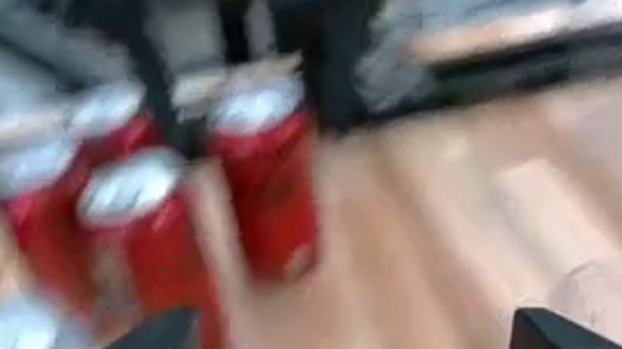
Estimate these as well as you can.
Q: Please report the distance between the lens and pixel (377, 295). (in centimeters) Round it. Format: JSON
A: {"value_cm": 49}
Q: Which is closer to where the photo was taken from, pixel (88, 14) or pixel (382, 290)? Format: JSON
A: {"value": "pixel (88, 14)"}
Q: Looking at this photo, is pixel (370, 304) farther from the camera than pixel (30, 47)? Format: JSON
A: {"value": false}
